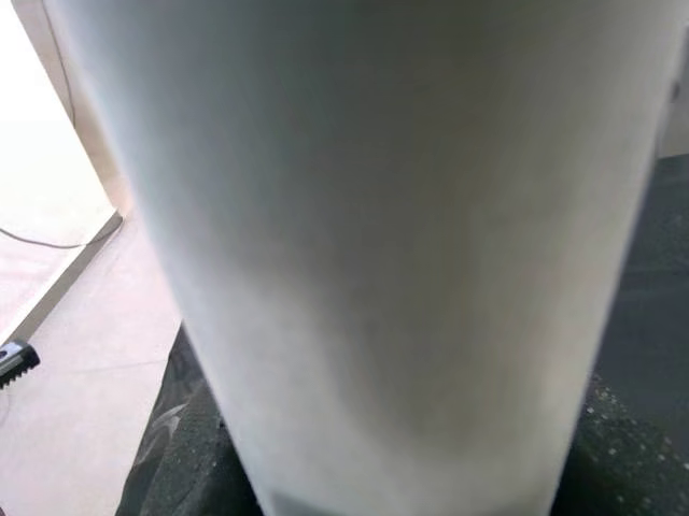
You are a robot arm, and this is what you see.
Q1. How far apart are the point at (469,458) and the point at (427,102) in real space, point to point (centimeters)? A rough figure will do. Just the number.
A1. 5

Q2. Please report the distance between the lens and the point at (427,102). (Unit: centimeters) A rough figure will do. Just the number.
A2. 4

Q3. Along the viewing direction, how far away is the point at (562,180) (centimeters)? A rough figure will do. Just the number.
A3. 4

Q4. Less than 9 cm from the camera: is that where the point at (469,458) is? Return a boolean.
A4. true

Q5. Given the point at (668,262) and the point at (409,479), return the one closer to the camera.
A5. point at (409,479)

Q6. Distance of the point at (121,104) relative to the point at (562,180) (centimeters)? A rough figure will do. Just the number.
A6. 5

